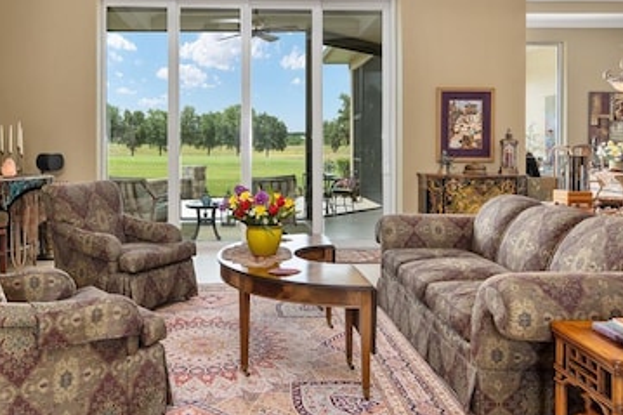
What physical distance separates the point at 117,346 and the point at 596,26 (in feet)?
35.2

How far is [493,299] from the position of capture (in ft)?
8.72

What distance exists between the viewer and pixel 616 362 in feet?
7.04

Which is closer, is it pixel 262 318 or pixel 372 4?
pixel 262 318

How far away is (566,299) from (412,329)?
126 centimetres

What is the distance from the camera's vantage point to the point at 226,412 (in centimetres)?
282

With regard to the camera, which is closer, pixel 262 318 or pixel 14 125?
pixel 262 318

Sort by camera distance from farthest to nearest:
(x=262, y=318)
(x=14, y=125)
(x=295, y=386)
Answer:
1. (x=14, y=125)
2. (x=262, y=318)
3. (x=295, y=386)

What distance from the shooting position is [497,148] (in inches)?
263

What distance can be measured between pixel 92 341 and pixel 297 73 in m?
4.84

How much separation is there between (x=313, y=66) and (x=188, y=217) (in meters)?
2.22

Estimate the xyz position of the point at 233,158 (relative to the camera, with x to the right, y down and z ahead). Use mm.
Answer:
(-894, -554, 6691)

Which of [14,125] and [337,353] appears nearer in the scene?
[337,353]

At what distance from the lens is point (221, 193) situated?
676 centimetres

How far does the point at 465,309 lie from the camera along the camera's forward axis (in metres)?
3.01

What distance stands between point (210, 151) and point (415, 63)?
2454 mm

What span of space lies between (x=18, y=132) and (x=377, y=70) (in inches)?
157

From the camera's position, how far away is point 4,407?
2192 mm

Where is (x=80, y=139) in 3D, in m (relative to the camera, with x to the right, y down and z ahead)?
(-2.48, -0.72, 6.16)

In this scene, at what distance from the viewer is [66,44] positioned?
6023mm

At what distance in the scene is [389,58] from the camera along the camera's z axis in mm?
6719

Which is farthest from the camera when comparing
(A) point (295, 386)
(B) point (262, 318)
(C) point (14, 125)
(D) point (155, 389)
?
(C) point (14, 125)

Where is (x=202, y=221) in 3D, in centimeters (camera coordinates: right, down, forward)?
(-126, 15, 675)
